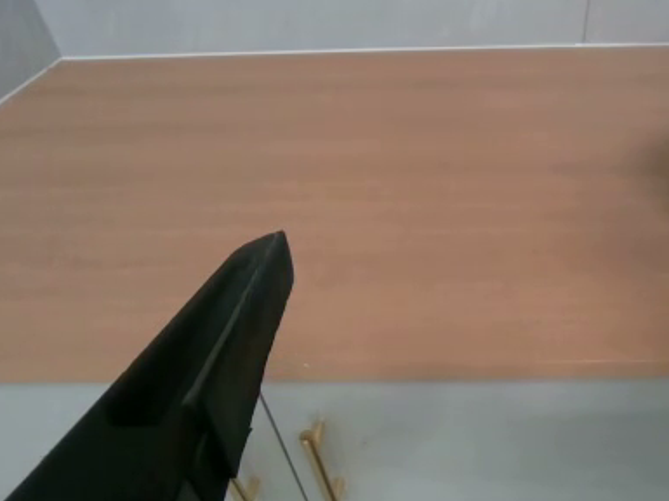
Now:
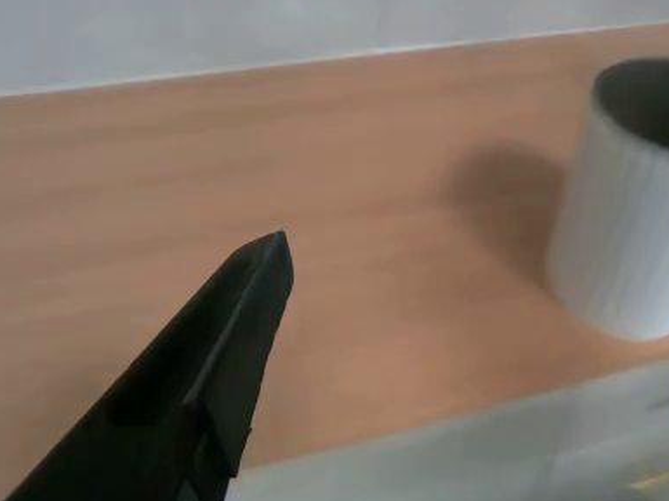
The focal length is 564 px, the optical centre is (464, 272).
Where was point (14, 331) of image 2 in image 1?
[205, 225]
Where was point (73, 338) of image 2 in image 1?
[251, 238]
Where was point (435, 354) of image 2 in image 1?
[608, 307]
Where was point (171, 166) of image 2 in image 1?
[365, 118]
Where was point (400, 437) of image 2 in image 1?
[556, 385]
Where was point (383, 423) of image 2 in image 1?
[540, 362]
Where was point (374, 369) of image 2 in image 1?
[537, 310]
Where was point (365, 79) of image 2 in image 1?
[560, 68]
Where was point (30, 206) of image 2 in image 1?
[241, 137]
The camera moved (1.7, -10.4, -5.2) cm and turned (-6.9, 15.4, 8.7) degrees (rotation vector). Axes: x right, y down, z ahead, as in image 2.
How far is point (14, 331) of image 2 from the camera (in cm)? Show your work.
Match in image 1: (205, 225)
Lens distortion: too large to triangulate
Estimated depth ≈ 47.5 cm
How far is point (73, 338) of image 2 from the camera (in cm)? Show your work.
Match in image 1: (251, 238)
Lens distortion: too large to triangulate
Estimated depth ≈ 47.4 cm
